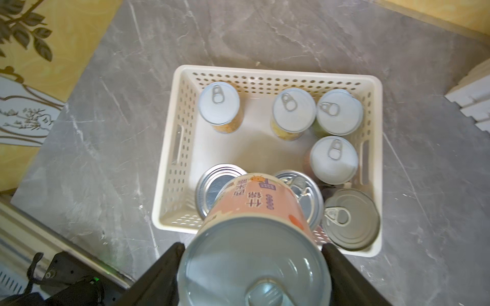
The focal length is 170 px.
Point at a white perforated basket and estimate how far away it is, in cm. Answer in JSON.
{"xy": [196, 148], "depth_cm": 36.5}
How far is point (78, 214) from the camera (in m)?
0.36
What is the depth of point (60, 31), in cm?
39.6
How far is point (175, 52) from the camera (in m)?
0.40
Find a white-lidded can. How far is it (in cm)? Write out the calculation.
Pixel: (295, 106)
Endpoints: (272, 112), (315, 116)
Size in pixels = √((315 − 272)² + (116 − 112)²) = 43 px
Physical size ≈ 7.3 cm
Depth = focal length × physical size ÷ size in pixels = 170 × 7.3 ÷ 43 = 28.9 cm
